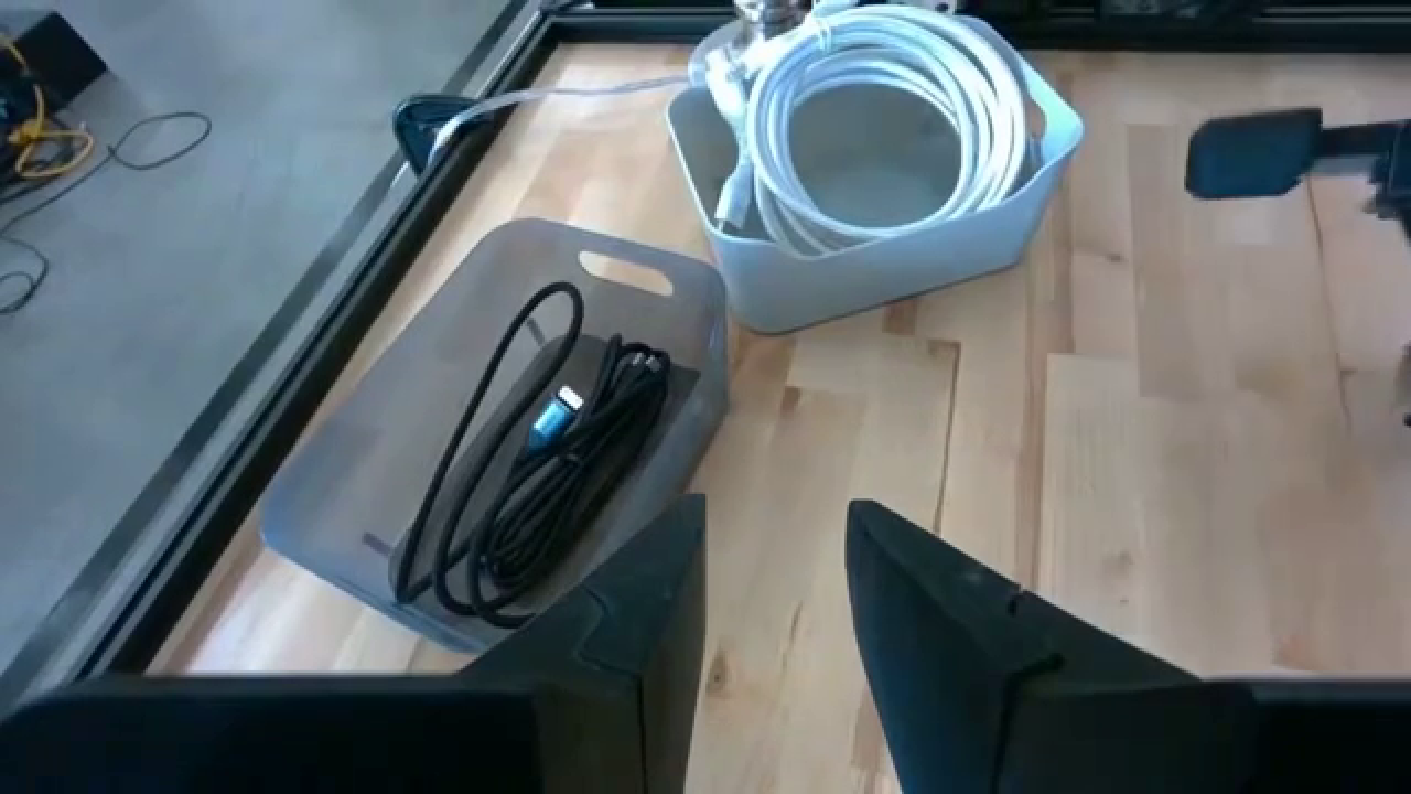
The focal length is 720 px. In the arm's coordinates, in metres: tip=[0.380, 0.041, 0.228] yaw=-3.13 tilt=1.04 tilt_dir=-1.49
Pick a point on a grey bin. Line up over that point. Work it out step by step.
Grey bin: pixel (433, 475)
Where the gripper would land: below the image
Error right in the image ≈ -0.185 m
Error up in the image ≈ 0.158 m
Image right, in the arm's axes = (cos(yaw), sin(yaw)) = (cos(-3.13), sin(-3.13)) = (-1.000, -0.012)
Image up, in the arm's axes = (-sin(yaw), cos(yaw)) = (0.012, -1.000)
Move = error right * image right + error up * image up = -0.185 * (-1.000, -0.012) + 0.158 * (0.012, -1.000) = (0.187, -0.156) m
Target = tip + move = (0.380, 0.041) + (0.187, -0.156) = (0.567, -0.115) m
Distance to move = sqrt(0.187^2 + (-0.156)^2) = 0.244 m
Lined up to begin with (within 0.02 m)? 0.244 >= 0.02, so no
